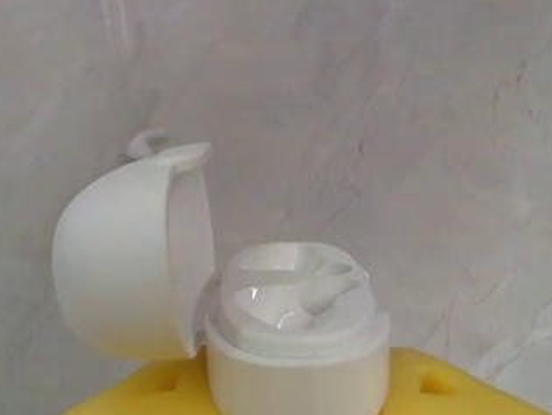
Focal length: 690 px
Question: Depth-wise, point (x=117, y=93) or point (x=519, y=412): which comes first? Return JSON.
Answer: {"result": "point (x=519, y=412)"}

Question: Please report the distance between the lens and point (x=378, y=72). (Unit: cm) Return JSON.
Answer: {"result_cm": 48.1}

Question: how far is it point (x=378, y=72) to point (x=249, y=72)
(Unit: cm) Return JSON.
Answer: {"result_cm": 9.2}

